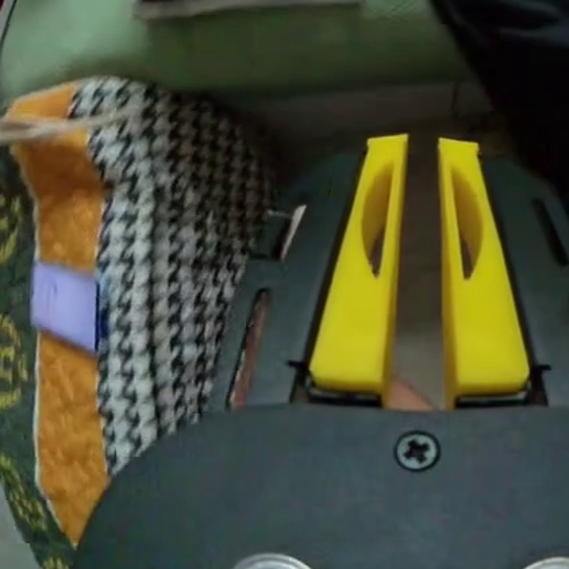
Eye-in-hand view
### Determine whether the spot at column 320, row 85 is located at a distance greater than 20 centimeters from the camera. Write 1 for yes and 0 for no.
1

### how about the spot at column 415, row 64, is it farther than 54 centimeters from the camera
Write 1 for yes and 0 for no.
0

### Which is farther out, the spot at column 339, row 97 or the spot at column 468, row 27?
the spot at column 339, row 97

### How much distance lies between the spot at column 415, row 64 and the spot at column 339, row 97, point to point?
approx. 18.5 centimeters

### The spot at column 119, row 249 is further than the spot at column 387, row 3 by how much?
approx. 13.6 centimeters

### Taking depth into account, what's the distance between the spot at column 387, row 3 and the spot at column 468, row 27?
approx. 9.5 centimeters

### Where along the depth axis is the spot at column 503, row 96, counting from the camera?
approx. 31.9 centimeters

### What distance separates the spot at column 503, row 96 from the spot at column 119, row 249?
approx. 47.6 centimeters

